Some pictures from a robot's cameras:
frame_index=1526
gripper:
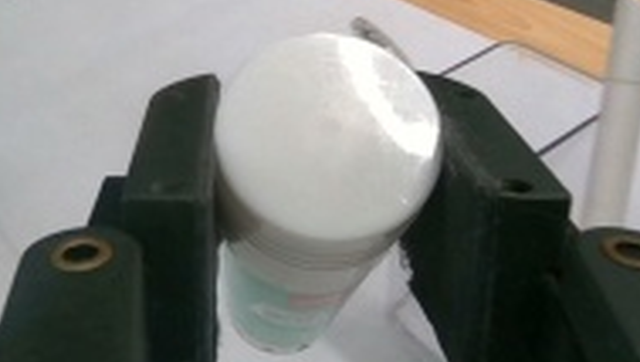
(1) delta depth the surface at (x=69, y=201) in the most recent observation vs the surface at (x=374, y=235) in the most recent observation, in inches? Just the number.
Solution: 10.6
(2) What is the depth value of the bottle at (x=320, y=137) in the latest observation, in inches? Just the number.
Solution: 3.5
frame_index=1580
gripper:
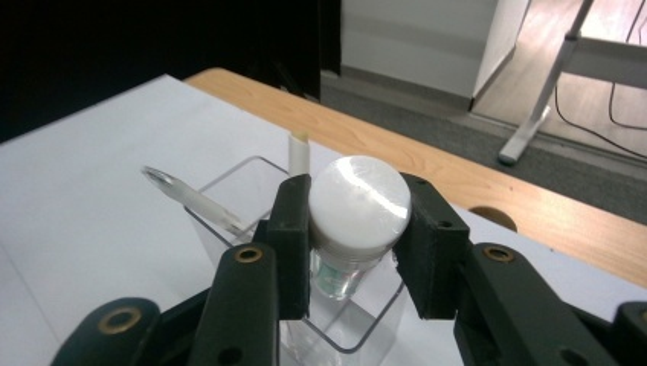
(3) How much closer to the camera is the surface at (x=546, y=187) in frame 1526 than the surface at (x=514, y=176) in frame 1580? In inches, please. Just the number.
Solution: 45.9
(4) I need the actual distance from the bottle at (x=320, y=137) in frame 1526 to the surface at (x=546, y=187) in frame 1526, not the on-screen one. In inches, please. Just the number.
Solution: 1.0
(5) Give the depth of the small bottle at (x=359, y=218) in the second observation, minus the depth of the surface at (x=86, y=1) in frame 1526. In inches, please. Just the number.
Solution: -16.7
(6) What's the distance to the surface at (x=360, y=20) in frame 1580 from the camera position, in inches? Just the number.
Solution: 66.7
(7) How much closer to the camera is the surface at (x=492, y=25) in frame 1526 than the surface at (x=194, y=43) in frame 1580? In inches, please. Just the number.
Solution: 23.3
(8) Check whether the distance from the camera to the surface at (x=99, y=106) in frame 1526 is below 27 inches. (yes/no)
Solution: yes
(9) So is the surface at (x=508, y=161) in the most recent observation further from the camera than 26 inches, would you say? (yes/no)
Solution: yes
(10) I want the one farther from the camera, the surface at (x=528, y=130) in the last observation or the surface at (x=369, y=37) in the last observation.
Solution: surface at (x=369, y=37) in the last observation
